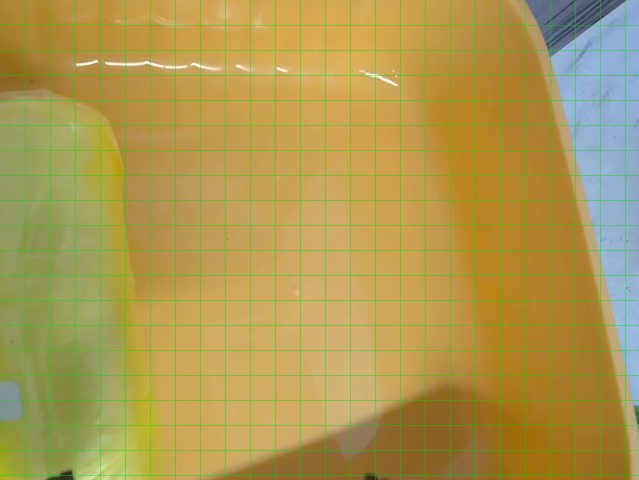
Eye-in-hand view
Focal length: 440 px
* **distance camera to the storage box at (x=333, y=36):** 9 inches
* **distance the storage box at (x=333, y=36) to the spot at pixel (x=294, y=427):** 7 inches
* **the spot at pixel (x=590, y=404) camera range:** 8 inches
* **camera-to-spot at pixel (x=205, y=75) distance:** 8 inches
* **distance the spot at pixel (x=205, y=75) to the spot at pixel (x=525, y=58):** 6 inches
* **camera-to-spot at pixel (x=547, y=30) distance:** 10 inches
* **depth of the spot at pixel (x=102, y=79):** 7 inches
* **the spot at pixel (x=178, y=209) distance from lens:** 7 inches
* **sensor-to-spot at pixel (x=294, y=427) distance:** 8 inches
